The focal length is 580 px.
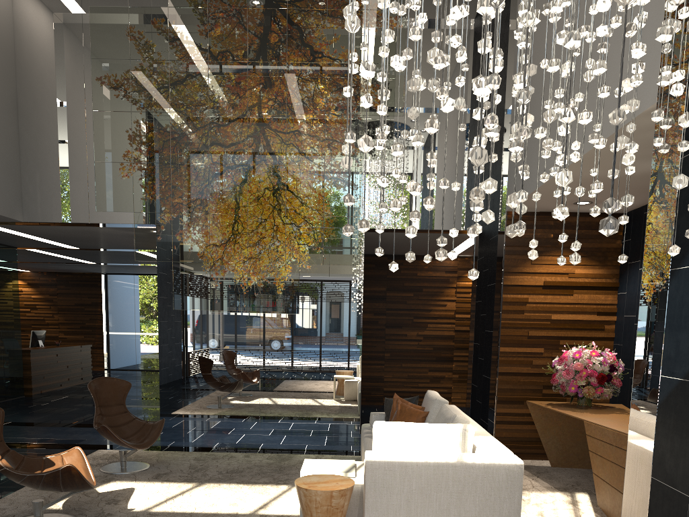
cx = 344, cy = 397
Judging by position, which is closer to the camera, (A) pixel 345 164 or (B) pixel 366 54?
(A) pixel 345 164

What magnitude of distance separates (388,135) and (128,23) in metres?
3.31

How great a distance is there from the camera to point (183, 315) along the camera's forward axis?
795 cm

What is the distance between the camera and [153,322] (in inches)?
672

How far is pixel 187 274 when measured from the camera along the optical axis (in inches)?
275

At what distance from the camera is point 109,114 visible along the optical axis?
6.75 metres

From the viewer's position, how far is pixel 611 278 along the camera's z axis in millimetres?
6467

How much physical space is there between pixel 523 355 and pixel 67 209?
6222 mm

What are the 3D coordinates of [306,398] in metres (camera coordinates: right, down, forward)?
(-0.53, 0.00, 8.08)

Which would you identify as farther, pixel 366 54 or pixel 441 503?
pixel 366 54

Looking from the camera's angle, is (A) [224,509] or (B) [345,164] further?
(A) [224,509]

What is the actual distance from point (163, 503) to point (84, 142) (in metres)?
5.46

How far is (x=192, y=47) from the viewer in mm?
6640

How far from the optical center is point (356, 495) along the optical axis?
405cm

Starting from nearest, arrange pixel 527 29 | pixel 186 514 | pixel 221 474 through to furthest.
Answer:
pixel 527 29
pixel 186 514
pixel 221 474

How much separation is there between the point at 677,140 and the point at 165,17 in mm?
6013

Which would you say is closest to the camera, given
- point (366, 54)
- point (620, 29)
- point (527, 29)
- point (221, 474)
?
point (527, 29)

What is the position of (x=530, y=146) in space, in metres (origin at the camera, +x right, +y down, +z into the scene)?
(1.78, -2.40, 5.55)

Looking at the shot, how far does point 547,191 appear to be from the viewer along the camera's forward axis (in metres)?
5.41

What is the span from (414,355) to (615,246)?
485cm

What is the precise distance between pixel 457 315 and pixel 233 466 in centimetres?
609

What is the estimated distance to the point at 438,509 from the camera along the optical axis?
149 inches

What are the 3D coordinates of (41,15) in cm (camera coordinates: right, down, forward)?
(-391, -494, 748)
